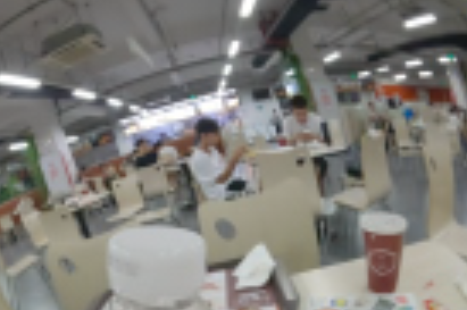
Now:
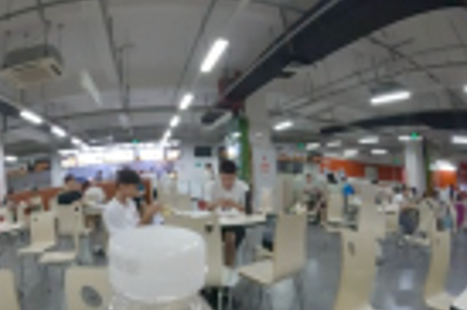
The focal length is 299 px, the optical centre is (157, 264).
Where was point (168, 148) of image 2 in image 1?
[226, 97]
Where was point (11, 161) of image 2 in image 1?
[74, 141]
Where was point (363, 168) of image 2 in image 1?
[415, 92]
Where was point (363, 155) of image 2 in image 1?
[411, 78]
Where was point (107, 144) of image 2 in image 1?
[165, 105]
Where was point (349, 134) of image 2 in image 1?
[394, 59]
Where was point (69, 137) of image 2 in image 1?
[127, 106]
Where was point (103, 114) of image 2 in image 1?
[154, 76]
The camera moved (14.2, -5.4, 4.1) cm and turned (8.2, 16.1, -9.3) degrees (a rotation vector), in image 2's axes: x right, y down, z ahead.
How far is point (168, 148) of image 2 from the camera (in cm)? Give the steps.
Same point in image 1: (226, 97)
Lens distortion: too large to triangulate
Estimated depth ≈ 734.6 cm
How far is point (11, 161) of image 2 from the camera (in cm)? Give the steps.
Same point in image 1: (74, 141)
Lens distortion: too large to triangulate
Estimated depth ≈ 718.8 cm
